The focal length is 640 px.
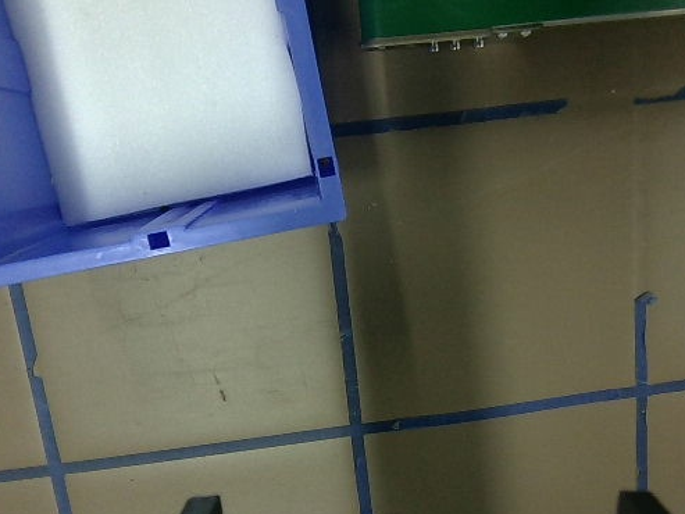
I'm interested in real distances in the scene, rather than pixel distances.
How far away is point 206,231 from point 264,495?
28.6 cm

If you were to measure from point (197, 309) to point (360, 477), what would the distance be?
0.194 metres

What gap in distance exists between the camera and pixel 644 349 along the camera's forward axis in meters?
0.518

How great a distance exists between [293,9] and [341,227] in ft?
0.641

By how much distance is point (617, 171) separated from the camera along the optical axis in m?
0.489

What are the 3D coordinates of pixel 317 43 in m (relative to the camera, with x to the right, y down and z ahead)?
(-0.018, -0.152, 0.466)

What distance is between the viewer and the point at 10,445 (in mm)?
517

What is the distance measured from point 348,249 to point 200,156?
12.9cm

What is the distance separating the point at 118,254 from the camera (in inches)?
13.31

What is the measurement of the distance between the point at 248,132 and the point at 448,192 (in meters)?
0.156

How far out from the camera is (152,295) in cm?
49.8

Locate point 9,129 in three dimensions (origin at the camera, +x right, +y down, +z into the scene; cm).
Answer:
(-20.0, -7.6, 39.6)

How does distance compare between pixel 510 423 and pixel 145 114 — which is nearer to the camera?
pixel 145 114

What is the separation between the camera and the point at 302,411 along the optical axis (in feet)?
1.703

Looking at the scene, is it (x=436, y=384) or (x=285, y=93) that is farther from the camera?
(x=436, y=384)

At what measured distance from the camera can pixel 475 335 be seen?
51.1cm

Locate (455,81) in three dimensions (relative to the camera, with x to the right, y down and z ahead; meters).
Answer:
(0.083, -0.129, 0.474)

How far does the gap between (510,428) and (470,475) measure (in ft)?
0.175

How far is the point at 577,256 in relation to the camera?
501mm

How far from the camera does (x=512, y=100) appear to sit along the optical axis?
477 millimetres
